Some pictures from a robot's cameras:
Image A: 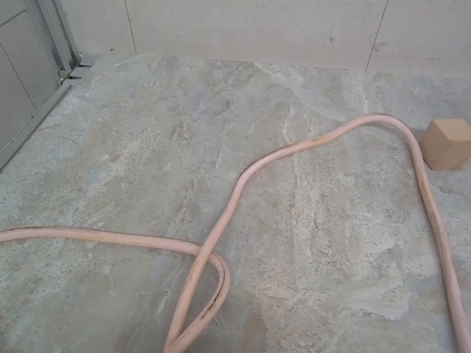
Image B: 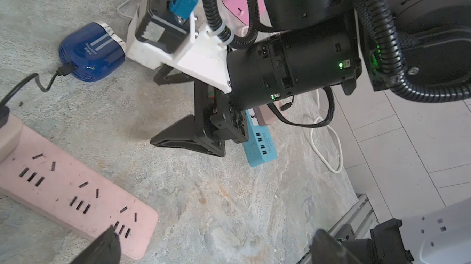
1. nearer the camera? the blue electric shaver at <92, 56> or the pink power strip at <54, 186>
The pink power strip, by the look of it.
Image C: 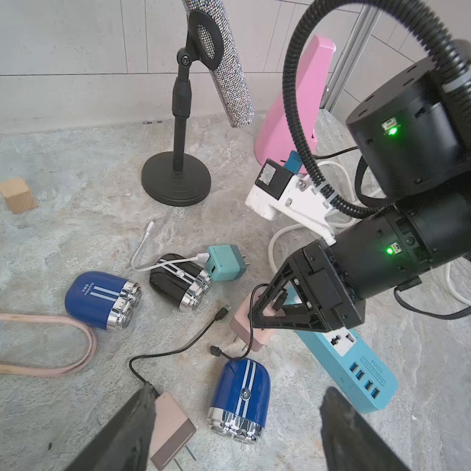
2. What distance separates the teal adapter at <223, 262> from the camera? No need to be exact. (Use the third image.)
It's about 34cm away.
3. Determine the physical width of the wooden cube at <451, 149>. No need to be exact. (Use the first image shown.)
My estimate is 4cm.
